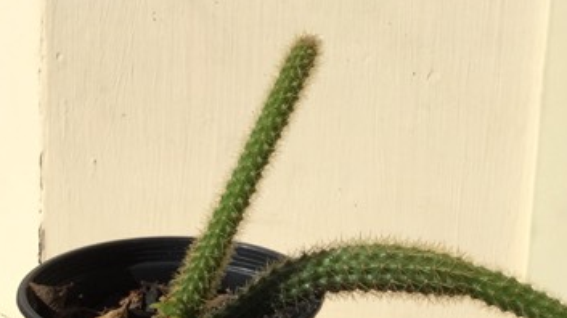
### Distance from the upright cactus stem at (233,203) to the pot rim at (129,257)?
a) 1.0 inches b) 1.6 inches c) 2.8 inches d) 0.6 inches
c

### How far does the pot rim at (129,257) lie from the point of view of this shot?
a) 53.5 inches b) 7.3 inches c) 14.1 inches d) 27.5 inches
d

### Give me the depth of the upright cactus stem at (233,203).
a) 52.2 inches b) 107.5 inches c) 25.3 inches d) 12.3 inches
c

